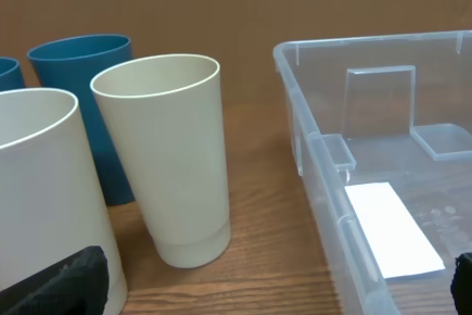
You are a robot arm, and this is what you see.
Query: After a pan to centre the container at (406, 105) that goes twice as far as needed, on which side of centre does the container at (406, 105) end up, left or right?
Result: left
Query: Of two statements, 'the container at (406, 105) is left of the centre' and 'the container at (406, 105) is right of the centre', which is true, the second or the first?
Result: the second
